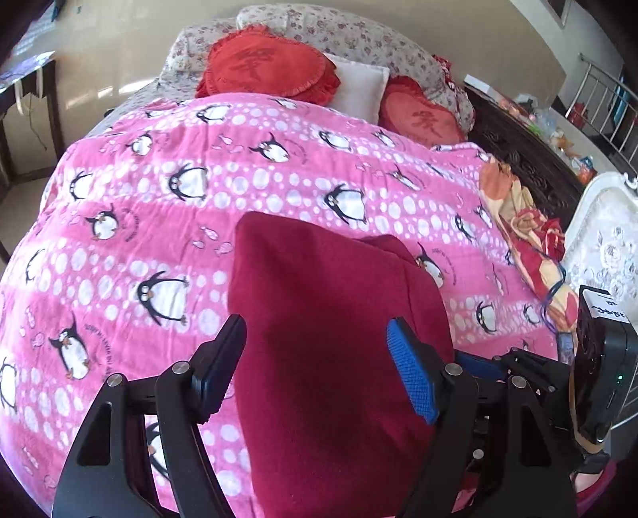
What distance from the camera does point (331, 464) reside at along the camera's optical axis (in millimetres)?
101

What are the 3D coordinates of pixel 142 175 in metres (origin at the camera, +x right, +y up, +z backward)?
(-0.215, 0.106, -0.236)

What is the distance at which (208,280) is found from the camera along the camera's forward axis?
21.6 centimetres

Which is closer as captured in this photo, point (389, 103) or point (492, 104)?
point (389, 103)

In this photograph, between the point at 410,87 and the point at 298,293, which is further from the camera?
the point at 410,87

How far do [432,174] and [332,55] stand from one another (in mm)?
636

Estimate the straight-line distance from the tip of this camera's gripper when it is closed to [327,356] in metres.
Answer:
0.034

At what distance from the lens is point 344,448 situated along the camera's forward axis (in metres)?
0.110

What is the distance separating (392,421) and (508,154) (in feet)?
4.405

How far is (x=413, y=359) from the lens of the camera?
0.274ft

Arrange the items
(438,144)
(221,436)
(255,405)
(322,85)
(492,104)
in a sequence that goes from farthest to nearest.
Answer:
1. (492,104)
2. (438,144)
3. (322,85)
4. (221,436)
5. (255,405)

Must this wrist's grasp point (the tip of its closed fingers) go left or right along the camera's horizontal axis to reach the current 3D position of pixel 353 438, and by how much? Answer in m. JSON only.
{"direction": "right", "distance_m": 0.023}

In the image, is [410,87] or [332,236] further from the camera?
[410,87]

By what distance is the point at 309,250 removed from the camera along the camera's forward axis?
19.2cm

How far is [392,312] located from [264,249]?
0.348 ft

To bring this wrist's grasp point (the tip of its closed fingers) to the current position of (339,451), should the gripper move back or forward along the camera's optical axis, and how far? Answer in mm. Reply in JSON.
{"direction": "back", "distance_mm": 22}

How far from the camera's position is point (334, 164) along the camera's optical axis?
1.003 feet

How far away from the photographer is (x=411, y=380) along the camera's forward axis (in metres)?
0.083

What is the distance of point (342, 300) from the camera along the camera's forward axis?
178 millimetres

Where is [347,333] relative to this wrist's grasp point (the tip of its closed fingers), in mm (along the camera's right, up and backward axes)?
(22, -15, -32)

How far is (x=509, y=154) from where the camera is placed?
0.861m

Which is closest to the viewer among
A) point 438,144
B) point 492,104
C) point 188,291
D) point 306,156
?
point 188,291

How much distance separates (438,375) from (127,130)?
0.557 meters

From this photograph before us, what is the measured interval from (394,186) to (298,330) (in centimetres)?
24.4

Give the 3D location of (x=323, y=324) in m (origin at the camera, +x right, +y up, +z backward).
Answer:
(0.006, -0.043, -0.163)

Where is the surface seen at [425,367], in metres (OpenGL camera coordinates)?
(0.039, -0.039, -0.076)

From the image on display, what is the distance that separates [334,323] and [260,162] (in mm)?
214
